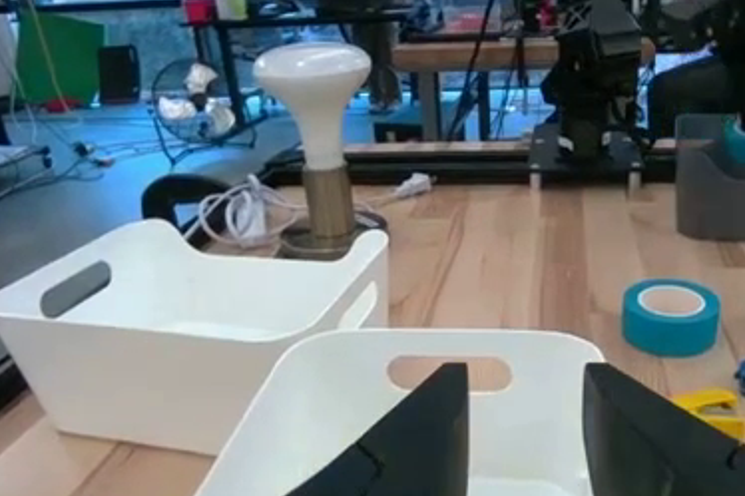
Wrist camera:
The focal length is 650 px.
**A card covers exactly one half of the image, right or left. Which half must it be if the part of the white plastic tub located at 110,307 is hidden?
a) left
b) right**
a)

**If this photo were rotated a quarter turn anticlockwise, which part would the white plastic tub located at 110,307 end up in, top or bottom?
a) bottom
b) top**
a)

